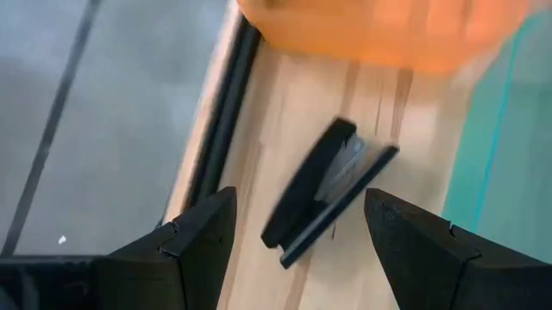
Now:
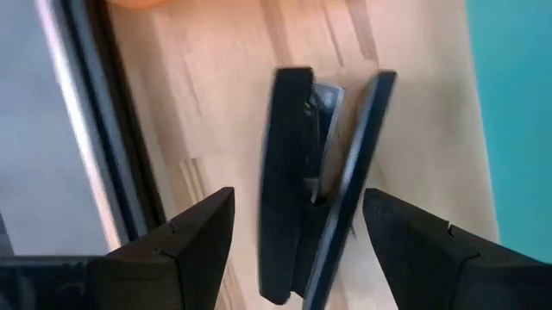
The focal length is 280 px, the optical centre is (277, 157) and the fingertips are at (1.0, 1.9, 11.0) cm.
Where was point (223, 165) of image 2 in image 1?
[276, 157]
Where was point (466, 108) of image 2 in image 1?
[437, 195]
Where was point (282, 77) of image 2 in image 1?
[338, 122]
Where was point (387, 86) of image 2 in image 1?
[390, 154]
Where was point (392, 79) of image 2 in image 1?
[395, 151]
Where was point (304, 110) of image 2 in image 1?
[341, 144]
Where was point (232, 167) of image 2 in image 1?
[281, 160]
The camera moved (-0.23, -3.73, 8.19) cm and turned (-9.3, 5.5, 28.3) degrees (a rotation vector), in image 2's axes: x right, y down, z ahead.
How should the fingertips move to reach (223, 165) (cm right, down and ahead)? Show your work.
In image 1: (276, 157)
Lens distortion: small
Without the rotation = (276, 157) rotated by (9.3, -5.5, -28.3) degrees = (239, 120)
Parallax in y = 120 - 165 = -45 px
Pixels from centre = 120 - 157 = -37 px
Depth = (focal length * move down - pixels from centre * move ahead) / parallax = (280 * (-3.73) - (-37) * 8.19) / (-45) = (-1044.4 - (-303.03)) / (-45) = -741.37 / (-45) = 16.5 cm
Right of the camera = (x - centre x) * depth / focal length = (223 - 277) * 16.5 / 280 = -3.2 cm
Down from the camera = (y - centre y) * depth / focal length = (165 - 157) * 16.5 / 280 = 0.5 cm
Offset = (right, down, depth) - fingertips = (-3.2, 0.5, 16.5) - (1.0, 1.9, 11.0) = (-4.2, -1.4, 5.5) cm
Would closing now pinch that exact spot? no
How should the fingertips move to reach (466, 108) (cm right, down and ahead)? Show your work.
In image 1: (437, 195)
Lens distortion: small
Without the rotation = (437, 195) rotated by (9.3, -5.5, -28.3) degrees = (394, 79)
Parallax in x = 394 - 466 = -72 px
Pixels from centre = 394 - 277 = 117 px
Depth = (focal length * move right - pixels from centre * move ahead) / parallax = (280 * (-0.23) - 117 * 8.19) / (-72) = (-64.4 - 958.23) / (-72) = -1022.63 / (-72) = 14.2 cm
Right of the camera = (x - centre x) * depth / focal length = (466 - 277) * 14.2 / 280 = 9.6 cm
Down from the camera = (y - centre y) * depth / focal length = (108 - 157) * 14.2 / 280 = -2.5 cm
Offset = (right, down, depth) - fingertips = (9.6, -2.5, 14.2) - (1.0, 1.9, 11.0) = (8.6, -4.4, 3.2) cm
Would closing now pinch that exact spot? no
